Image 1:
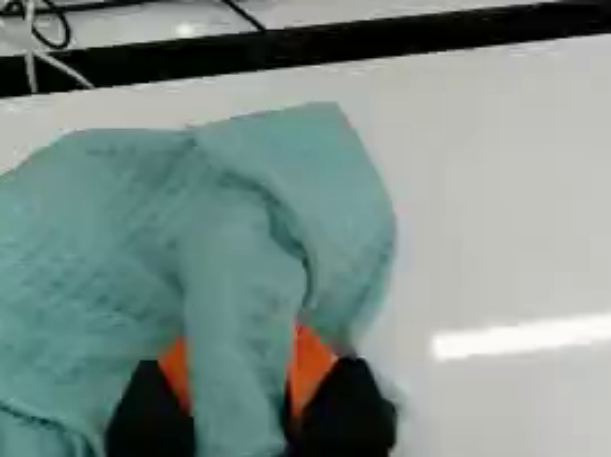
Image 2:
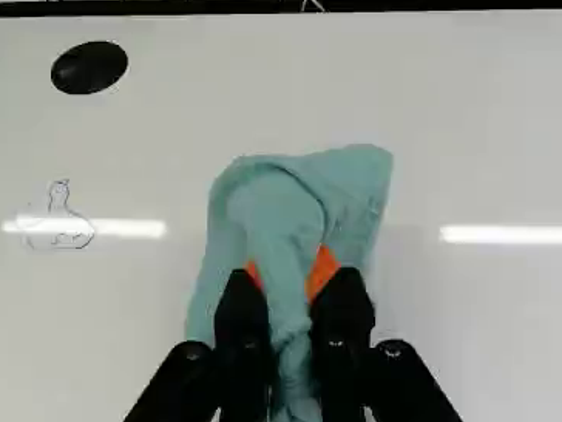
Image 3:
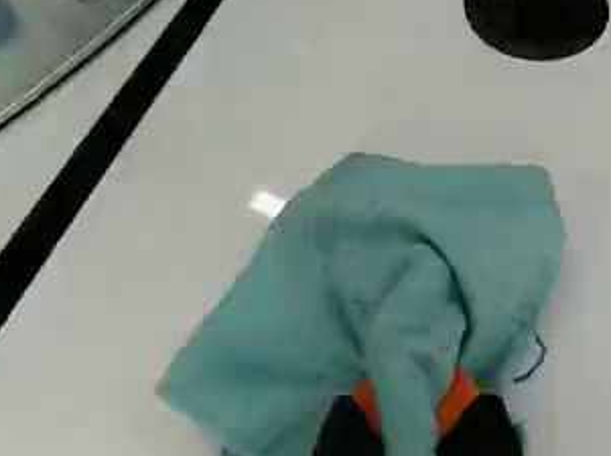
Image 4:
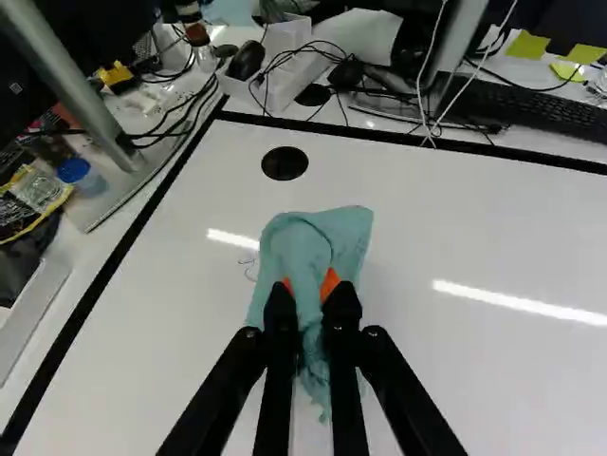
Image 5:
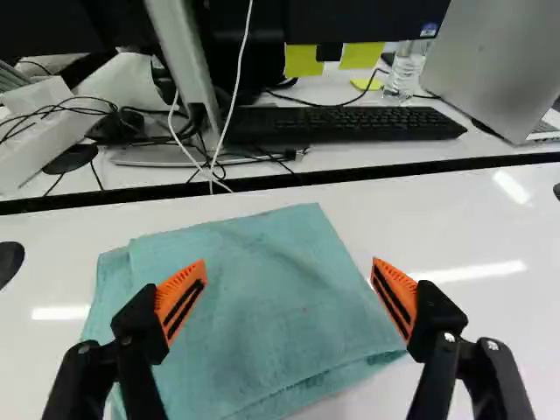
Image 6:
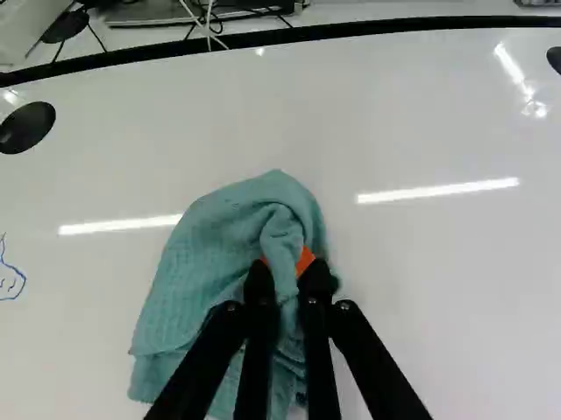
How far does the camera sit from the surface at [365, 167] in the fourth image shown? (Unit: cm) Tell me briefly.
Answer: The camera is 42.1 cm from the surface at [365, 167] in the fourth image shown.
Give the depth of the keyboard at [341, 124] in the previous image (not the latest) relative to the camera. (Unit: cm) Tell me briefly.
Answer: The keyboard at [341, 124] in the previous image (not the latest) sits about 37.5 cm away.
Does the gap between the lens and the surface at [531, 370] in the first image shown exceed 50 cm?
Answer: no
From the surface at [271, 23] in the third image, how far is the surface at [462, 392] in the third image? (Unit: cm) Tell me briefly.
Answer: About 26.6 cm, straight-line.
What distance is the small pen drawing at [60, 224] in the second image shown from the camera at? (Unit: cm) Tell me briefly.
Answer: I'd say 35.1 cm.
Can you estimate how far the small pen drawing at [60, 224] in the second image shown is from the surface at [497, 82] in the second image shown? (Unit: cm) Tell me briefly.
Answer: About 48.4 cm apart.
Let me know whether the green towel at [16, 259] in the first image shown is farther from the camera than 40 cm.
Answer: no
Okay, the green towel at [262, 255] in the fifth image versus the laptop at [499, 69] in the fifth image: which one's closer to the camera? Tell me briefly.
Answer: Looks like the green towel.
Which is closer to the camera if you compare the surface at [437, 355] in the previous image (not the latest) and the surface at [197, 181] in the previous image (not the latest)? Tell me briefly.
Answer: The nearer one is the surface at [437, 355] in the previous image (not the latest).
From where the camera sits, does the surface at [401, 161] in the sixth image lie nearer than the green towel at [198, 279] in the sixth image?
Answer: no
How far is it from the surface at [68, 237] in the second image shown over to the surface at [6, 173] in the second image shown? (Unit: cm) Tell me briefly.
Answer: I get 11.0 cm.
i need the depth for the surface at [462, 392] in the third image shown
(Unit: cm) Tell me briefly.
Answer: That's 14.0 cm.
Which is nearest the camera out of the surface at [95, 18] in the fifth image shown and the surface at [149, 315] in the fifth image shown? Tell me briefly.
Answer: the surface at [149, 315] in the fifth image shown
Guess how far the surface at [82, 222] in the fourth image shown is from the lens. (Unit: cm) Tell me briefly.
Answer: Approximately 40.7 cm.
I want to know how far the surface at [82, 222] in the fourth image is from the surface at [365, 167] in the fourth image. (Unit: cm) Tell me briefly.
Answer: About 53.2 cm, straight-line.
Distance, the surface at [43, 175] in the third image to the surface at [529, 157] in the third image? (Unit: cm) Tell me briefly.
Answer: Looks like 29.7 cm.
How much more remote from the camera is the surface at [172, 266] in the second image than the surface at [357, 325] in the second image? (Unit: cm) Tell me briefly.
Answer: It's 19.6 cm deeper.
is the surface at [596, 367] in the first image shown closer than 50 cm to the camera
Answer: yes
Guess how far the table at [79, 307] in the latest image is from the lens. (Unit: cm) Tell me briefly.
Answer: Approximately 19.6 cm.
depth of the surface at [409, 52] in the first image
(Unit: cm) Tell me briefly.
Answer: Around 32.6 cm.
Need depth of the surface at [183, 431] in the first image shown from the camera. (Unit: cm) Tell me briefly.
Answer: About 12.5 cm from the camera.
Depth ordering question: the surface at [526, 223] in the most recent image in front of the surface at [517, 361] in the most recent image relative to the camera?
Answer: no
